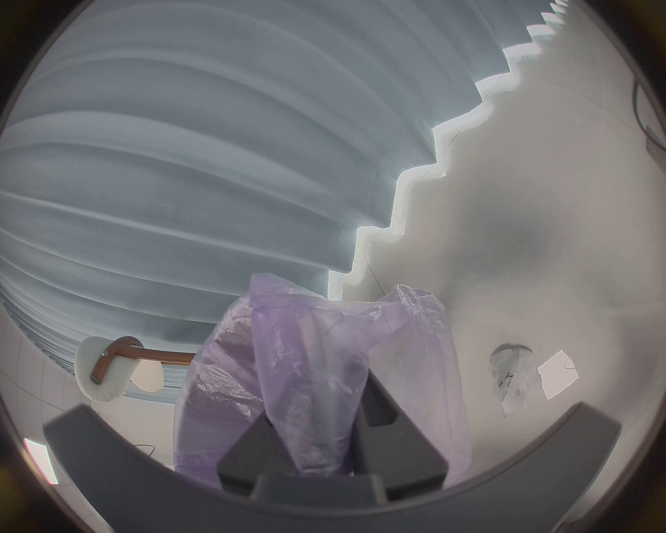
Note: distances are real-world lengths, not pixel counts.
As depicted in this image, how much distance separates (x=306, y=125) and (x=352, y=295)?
51.5 centimetres

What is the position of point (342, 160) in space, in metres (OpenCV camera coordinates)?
(0.025, -0.246, 0.384)

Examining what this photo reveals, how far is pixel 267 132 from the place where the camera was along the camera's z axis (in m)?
0.277

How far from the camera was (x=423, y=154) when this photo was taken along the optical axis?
0.390m

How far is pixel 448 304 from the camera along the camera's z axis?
0.354 metres

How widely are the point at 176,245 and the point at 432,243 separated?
0.682 meters

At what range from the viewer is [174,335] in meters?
0.572

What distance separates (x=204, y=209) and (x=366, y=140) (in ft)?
1.365

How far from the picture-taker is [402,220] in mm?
507

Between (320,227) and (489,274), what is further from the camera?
(320,227)

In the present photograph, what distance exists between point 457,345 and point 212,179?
25.71 inches

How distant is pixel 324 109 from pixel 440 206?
360mm

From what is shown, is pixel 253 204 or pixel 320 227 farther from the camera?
pixel 320 227

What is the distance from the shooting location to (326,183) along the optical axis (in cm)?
35.7

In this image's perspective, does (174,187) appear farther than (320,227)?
No

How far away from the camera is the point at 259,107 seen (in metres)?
0.263

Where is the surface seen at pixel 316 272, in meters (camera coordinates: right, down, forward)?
(-0.057, 0.020, 0.675)

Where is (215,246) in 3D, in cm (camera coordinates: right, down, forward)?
(-33.9, -5.8, 47.1)

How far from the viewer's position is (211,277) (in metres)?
0.462

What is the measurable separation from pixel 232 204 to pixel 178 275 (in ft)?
0.833

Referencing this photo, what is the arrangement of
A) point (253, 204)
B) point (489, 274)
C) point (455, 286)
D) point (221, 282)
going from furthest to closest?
1. point (221, 282)
2. point (253, 204)
3. point (455, 286)
4. point (489, 274)

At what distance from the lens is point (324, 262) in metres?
0.539

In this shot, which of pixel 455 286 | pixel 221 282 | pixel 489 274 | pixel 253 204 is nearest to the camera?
pixel 489 274
